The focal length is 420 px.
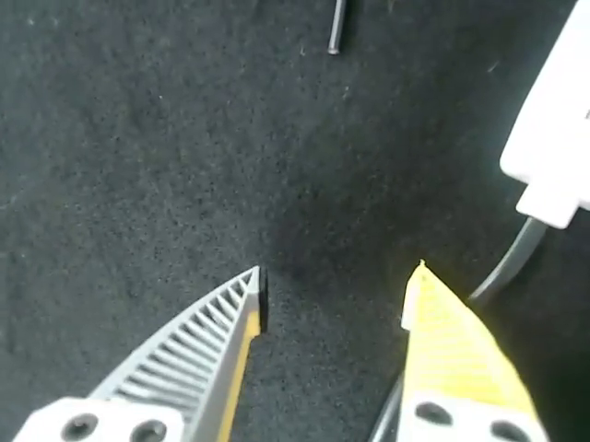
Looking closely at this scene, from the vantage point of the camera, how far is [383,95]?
0.116m

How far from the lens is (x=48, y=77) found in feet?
0.444

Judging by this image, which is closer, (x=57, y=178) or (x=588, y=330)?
(x=588, y=330)

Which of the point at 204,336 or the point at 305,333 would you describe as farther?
the point at 305,333

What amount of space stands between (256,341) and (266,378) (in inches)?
0.53

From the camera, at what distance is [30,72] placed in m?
0.136

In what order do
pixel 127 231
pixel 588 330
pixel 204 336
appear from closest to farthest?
1. pixel 204 336
2. pixel 588 330
3. pixel 127 231

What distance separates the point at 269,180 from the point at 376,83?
0.041 meters

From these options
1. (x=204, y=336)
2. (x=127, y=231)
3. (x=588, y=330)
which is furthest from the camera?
(x=127, y=231)

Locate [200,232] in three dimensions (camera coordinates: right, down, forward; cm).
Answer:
(-2.7, 0.5, 13.4)

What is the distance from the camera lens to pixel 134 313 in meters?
0.145

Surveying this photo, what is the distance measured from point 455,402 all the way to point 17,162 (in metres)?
0.148

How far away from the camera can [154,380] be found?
0.276 ft

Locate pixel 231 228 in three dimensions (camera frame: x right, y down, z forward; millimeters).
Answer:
(-17, 4, 132)

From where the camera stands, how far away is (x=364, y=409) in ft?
0.439

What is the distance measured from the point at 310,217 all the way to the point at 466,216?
0.044 m

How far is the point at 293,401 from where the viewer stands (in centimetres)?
13.8

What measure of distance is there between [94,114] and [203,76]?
39mm

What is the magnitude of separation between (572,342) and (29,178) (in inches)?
6.93

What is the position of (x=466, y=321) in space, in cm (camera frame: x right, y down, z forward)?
(4.0, 2.3, 9.3)

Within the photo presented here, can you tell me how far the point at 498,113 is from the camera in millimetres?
111

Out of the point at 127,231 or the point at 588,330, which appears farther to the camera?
the point at 127,231

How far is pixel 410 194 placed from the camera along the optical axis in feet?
0.391
